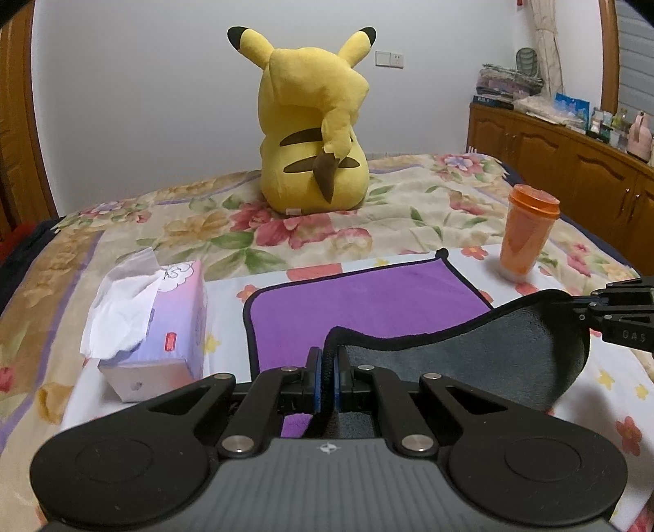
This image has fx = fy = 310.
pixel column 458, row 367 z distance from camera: 19.8 centimetres
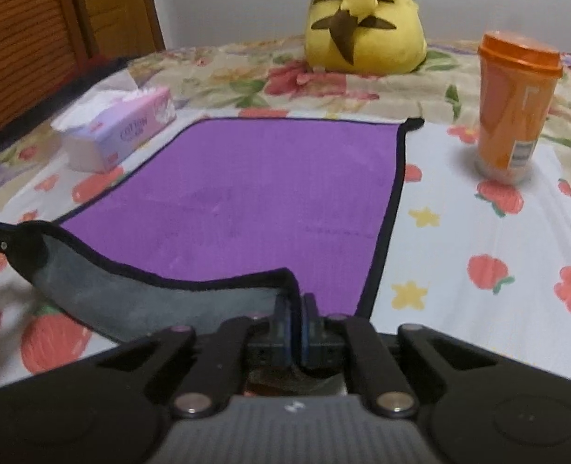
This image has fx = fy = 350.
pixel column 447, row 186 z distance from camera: 29.4 centimetres
